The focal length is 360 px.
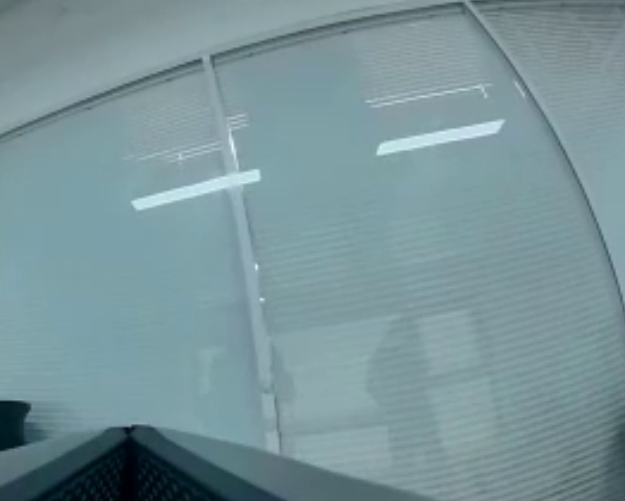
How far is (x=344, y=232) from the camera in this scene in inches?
42.77

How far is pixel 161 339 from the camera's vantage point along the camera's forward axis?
96.4cm

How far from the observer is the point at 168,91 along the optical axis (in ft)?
4.116

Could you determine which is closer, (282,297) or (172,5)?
(282,297)

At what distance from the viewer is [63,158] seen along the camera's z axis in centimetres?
115.0

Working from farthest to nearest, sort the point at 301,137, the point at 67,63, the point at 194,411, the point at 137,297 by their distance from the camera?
the point at 67,63 > the point at 301,137 > the point at 137,297 > the point at 194,411

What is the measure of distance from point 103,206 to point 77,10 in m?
1.343

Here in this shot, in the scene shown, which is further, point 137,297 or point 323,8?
point 323,8

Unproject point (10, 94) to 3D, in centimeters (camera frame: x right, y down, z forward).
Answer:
(-141.3, -83.7, 127.0)

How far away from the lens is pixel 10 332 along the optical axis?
0.920m

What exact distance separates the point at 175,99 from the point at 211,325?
86.4 centimetres

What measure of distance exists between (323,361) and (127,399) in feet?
1.851

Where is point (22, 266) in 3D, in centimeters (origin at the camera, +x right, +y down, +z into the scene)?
(-101.5, 5.8, 100.0)

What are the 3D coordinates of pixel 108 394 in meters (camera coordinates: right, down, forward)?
(-0.564, 0.443, 0.899)

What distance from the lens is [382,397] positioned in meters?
0.951

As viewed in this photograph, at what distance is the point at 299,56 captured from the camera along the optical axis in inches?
51.53

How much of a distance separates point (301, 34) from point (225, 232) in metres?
0.864

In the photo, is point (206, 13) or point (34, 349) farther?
point (206, 13)

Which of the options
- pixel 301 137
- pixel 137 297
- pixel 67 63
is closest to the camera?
pixel 137 297

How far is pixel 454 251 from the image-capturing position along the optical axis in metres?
1.085

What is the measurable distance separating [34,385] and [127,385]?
35.2cm

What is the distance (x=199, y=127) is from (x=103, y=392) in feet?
3.123

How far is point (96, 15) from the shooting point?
1438mm
